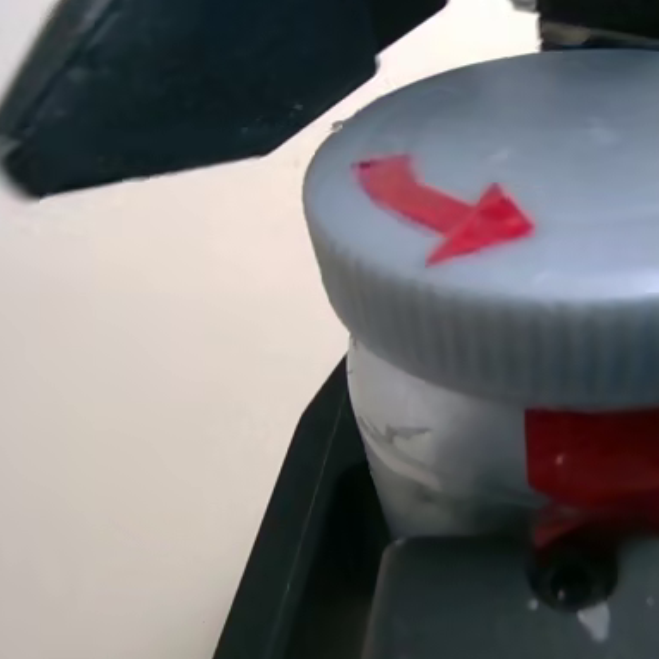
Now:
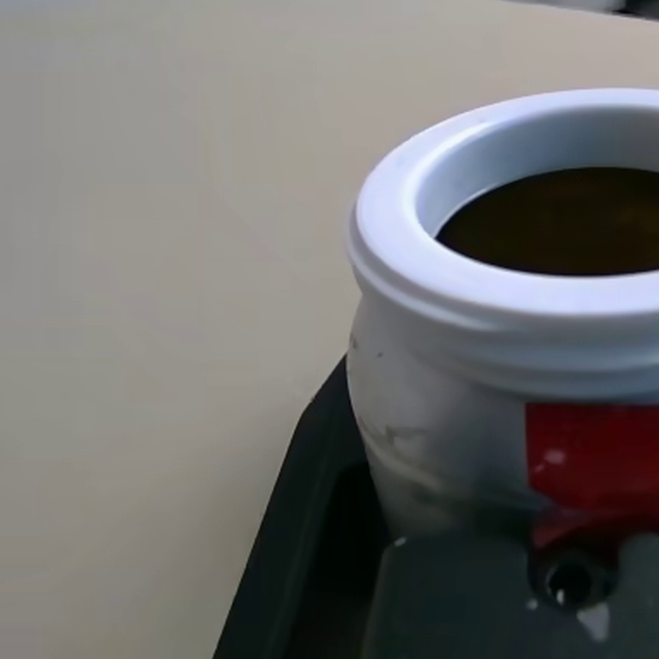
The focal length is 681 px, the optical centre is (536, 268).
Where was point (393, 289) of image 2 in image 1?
moved
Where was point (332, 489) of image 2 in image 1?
on the gripper
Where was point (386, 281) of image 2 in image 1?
moved
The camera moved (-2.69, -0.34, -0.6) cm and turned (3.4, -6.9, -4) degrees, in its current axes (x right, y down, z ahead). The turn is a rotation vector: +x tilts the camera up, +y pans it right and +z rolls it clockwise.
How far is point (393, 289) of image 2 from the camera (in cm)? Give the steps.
In image 1: it moved, so can't triangulate
Depth by eye ≈ 6.7 cm
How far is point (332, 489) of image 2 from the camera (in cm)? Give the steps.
In image 1: it moves with the camera, so can't triangulate
Depth by eye ≈ 7.5 cm
